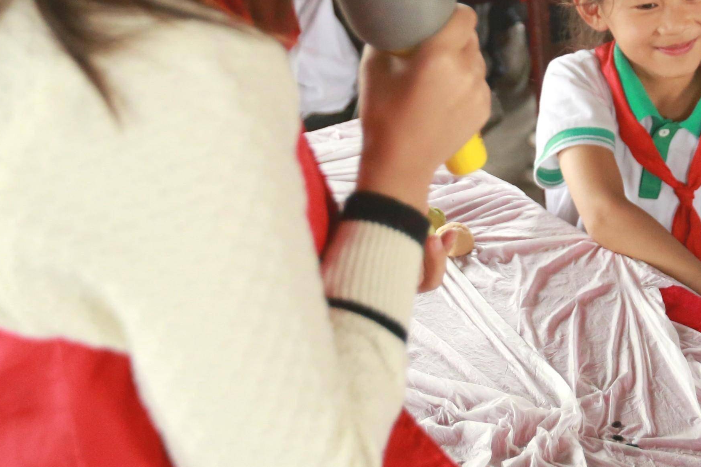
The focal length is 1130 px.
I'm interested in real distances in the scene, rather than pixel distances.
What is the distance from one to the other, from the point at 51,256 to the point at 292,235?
0.10 metres

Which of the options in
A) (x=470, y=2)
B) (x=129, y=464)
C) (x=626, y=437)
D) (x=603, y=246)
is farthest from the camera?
(x=470, y=2)

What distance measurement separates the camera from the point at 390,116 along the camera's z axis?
0.66m

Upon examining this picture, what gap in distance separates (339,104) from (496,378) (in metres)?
2.13

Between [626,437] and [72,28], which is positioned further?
[626,437]

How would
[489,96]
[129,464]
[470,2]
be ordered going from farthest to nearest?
[470,2] → [489,96] → [129,464]

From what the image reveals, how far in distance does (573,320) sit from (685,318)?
0.13 meters

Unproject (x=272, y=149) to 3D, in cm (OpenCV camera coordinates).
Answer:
(-3, -4, 49)

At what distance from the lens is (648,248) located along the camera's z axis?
1.53 meters

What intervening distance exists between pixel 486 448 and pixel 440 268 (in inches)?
13.1

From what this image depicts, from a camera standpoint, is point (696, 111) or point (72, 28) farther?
point (696, 111)

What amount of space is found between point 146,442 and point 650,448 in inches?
24.0

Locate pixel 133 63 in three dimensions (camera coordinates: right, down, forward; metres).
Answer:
(-0.09, -0.07, 0.47)

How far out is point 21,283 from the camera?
50 cm

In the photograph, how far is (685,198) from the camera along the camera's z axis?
166 centimetres

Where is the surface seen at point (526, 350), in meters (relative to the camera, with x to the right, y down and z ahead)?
(0.19, 0.13, 1.23)

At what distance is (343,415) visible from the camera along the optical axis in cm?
53

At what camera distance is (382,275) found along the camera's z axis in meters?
0.59

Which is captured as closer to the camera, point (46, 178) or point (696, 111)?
point (46, 178)

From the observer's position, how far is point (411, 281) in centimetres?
61

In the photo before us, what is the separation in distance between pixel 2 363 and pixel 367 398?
17 centimetres

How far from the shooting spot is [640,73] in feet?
5.70

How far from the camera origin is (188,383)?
19.5 inches
